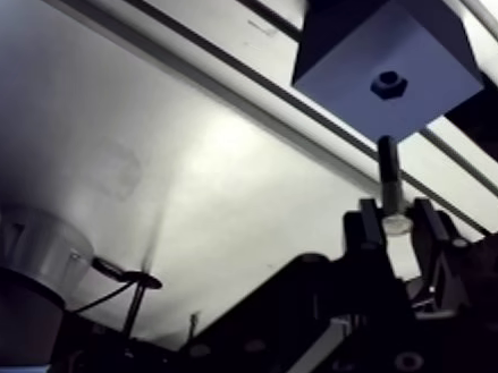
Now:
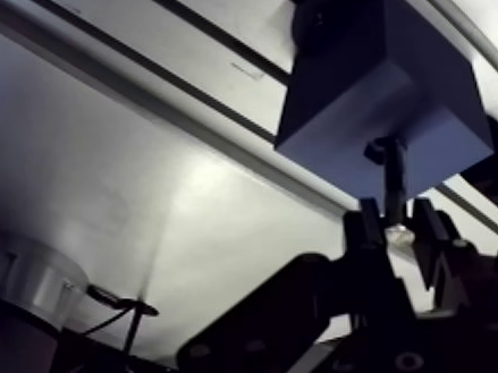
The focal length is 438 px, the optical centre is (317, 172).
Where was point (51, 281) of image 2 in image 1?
[58, 251]
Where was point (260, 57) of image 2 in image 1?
[274, 14]
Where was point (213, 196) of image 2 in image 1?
[224, 152]
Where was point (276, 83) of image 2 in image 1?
[288, 39]
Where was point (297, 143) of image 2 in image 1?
[311, 78]
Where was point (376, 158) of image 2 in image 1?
[380, 93]
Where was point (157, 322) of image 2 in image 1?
[159, 296]
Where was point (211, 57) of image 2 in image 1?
[230, 15]
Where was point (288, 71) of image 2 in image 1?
[299, 28]
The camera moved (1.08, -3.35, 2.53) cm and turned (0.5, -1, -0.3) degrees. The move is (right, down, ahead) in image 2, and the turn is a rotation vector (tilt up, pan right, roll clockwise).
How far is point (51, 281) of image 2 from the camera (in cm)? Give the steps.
In image 1: (58, 251)
Lens distortion: too large to triangulate
Depth ≈ 45.8 cm
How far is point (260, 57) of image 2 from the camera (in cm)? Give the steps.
In image 1: (274, 14)
Lens distortion: too large to triangulate
Depth ≈ 25.8 cm
